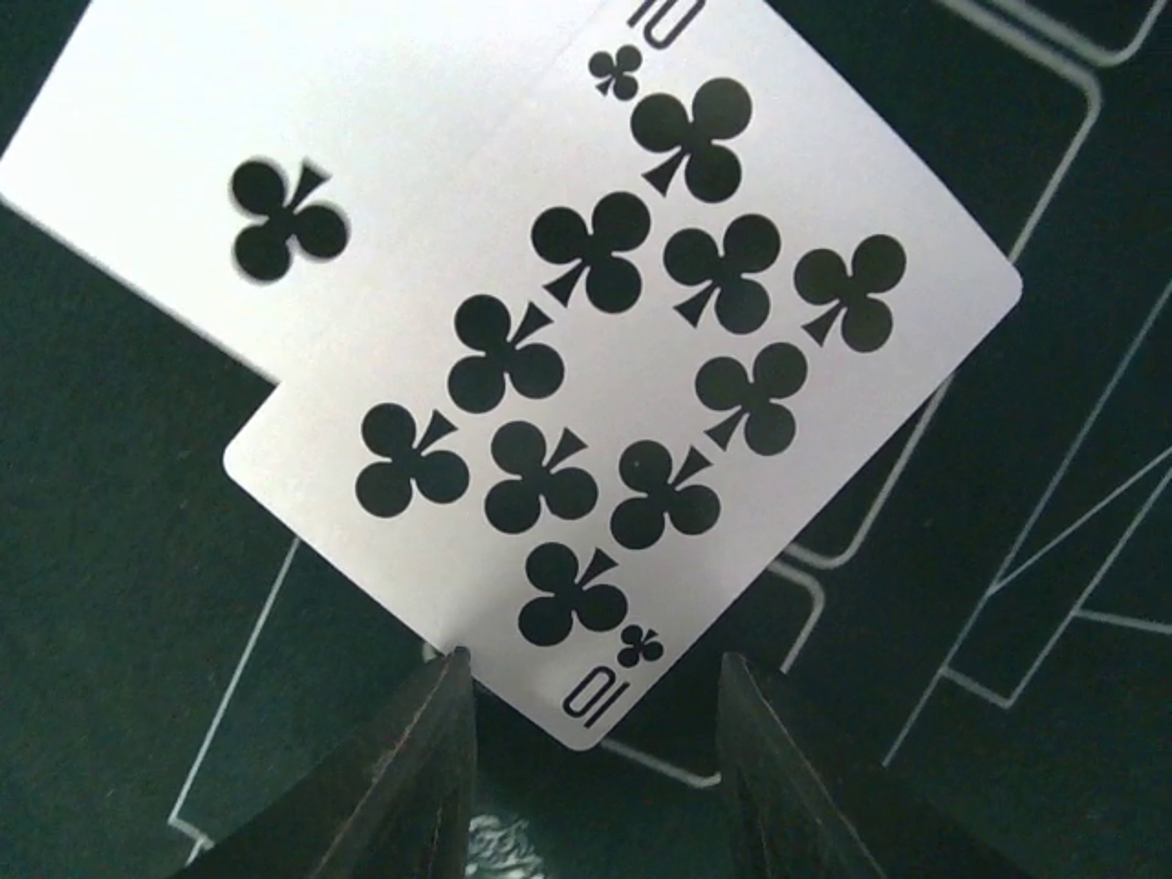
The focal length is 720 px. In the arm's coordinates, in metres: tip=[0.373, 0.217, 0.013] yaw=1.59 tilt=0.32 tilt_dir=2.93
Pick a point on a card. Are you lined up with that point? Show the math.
Card: pixel (693, 284)
Spot straight below the gripper: (599, 689)
Offset right in the picture ≈ 0.011 m
Offset up in the picture ≈ 0.053 m
Picture right, in the arm's axes = (cos(yaw), sin(yaw)) = (cos(1.59), sin(1.59)) = (-0.019, 1.000)
Picture up, in the arm's axes = (-sin(yaw), cos(yaw)) = (-1.000, -0.019)
Move = offset right × picture right + offset up × picture up = 0.011 × (-0.019, 1.000) + 0.053 × (-1.000, -0.019) = (-0.053, 0.010) m
New position = tip + move = (0.373, 0.217) + (-0.053, 0.010) = (0.320, 0.227) m
Length of the move = √((-0.053)² + 0.010²) = 0.054 m
Lined up (within 0.02 m)? 0.054 ≥ 0.02, so no
